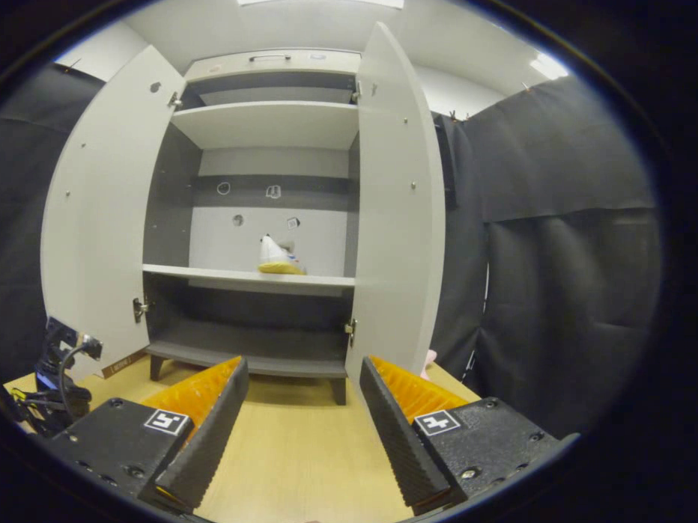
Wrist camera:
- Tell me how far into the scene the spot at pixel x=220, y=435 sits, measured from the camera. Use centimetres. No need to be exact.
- Approximately 7cm
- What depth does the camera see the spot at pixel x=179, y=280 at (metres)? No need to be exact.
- Approximately 0.54m
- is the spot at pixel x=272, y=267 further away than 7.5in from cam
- Yep
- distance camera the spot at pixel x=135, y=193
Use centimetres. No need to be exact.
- Approximately 31cm
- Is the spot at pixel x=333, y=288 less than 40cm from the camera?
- Nope
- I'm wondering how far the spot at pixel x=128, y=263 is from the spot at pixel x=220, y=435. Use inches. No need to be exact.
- Approximately 18in
